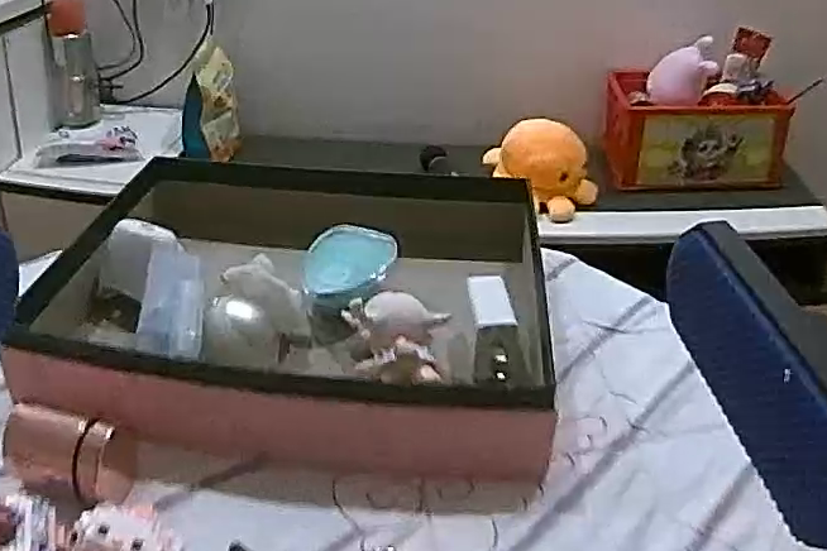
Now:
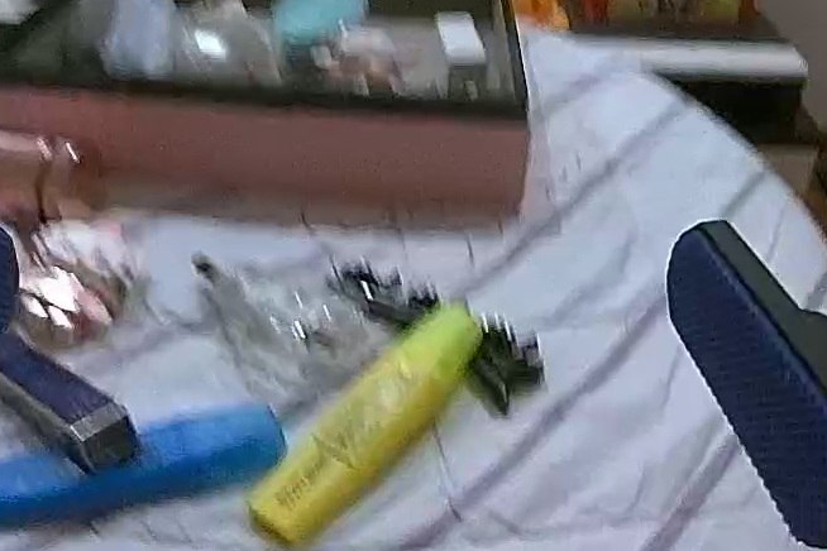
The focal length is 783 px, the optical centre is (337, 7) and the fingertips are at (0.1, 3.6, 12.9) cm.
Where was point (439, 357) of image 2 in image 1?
out of view
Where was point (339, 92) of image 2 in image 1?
[367, 377]
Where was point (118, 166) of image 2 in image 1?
[150, 436]
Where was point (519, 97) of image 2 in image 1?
[545, 374]
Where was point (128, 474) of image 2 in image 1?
out of view
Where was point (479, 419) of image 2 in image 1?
out of view
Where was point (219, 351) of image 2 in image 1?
out of view
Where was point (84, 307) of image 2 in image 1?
out of view
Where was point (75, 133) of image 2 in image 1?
[107, 407]
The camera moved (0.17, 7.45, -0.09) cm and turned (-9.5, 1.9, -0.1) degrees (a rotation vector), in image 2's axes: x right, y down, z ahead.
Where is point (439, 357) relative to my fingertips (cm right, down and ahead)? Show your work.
In image 1: out of view, so can't triangulate
Depth: about 23.6 cm
Right of the camera: about 3.3 cm
Down from the camera: about 11.4 cm
Offset = (right, down, depth) - fingertips = (3.3, 11.4, 23.6) - (0.1, 3.6, 12.9) = (3.2, 7.8, 10.7) cm
Between the fingers? no
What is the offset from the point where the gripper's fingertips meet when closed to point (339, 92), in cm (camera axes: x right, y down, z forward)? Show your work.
In image 1: (367, 377)
Lens distortion: too large to triangulate
Depth: about 33.6 cm
Right of the camera = (x - centre x) * depth / focal length = (339 - 337) * 33.6 / 783 = 0.1 cm
Down from the camera = (y - centre y) * depth / focal length = (92 - 7) * 33.6 / 783 = 3.6 cm
Offset = (right, down, depth) - fingertips = (0.1, 3.6, 33.6) - (0.1, 3.6, 12.9) = (0.0, 0.0, 20.7) cm
Between the fingers? no
